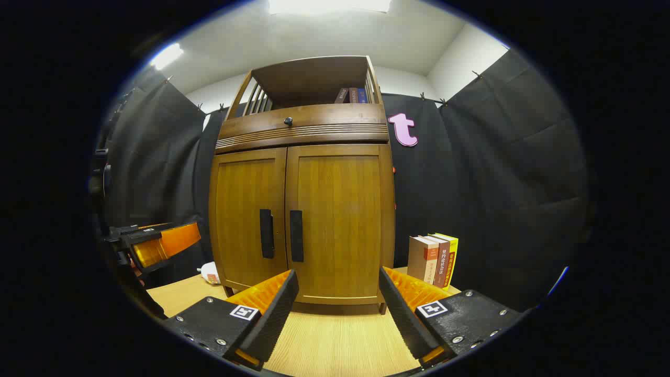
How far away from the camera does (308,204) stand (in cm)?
44.4

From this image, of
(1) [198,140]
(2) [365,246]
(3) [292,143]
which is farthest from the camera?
(1) [198,140]

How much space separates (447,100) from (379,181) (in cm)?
140.8

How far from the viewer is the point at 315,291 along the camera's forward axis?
1.386 feet

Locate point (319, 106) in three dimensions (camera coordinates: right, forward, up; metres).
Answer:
(-0.055, 0.492, 0.326)

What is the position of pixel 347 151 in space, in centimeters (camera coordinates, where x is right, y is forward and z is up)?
(3.2, 44.9, 13.0)

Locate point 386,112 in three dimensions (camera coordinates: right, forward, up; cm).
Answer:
(38.1, 108.9, 67.9)

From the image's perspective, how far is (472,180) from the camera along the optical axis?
850mm

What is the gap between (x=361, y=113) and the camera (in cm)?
47.9

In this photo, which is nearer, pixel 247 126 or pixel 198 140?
pixel 247 126

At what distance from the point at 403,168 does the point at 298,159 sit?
2.602ft

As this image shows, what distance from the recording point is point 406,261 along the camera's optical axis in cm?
94.9

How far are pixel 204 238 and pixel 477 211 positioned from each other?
189.6cm

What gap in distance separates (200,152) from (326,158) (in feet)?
4.092

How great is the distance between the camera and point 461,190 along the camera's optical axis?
0.944m

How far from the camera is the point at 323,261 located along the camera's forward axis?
16.87 inches

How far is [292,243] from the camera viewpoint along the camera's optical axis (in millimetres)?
402

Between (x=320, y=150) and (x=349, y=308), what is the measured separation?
647 millimetres

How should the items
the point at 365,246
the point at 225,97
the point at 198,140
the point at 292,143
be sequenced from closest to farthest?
the point at 365,246, the point at 292,143, the point at 198,140, the point at 225,97

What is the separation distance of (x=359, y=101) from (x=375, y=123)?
1.240 ft

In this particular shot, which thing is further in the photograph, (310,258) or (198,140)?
(198,140)

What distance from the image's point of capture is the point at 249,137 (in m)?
0.483
